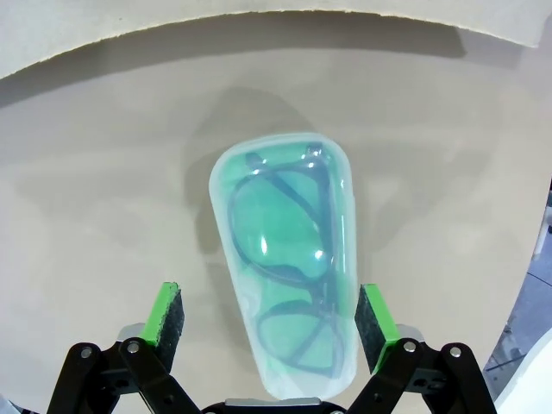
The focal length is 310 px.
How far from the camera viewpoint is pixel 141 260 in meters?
0.16

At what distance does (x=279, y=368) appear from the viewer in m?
0.18

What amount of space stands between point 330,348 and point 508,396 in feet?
1.17

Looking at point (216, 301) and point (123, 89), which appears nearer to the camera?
point (123, 89)

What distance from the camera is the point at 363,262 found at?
17.1cm

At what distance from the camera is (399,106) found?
136 mm

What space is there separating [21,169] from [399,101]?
0.695 feet

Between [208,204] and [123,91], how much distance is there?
0.07 metres

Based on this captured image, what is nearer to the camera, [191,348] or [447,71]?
[447,71]

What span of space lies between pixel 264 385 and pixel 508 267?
20.5 centimetres

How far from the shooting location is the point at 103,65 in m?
0.12

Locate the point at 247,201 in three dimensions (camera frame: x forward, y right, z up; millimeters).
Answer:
(145, -13, 5)

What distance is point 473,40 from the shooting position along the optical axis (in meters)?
0.12

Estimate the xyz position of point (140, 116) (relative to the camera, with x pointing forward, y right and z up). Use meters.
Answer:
(0.133, -0.065, 0.046)

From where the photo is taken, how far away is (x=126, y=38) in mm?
117

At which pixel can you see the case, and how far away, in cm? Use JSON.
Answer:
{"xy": [285, 258], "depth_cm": 15.4}

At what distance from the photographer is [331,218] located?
151 millimetres

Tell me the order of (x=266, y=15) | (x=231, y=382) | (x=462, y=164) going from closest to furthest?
1. (x=266, y=15)
2. (x=462, y=164)
3. (x=231, y=382)
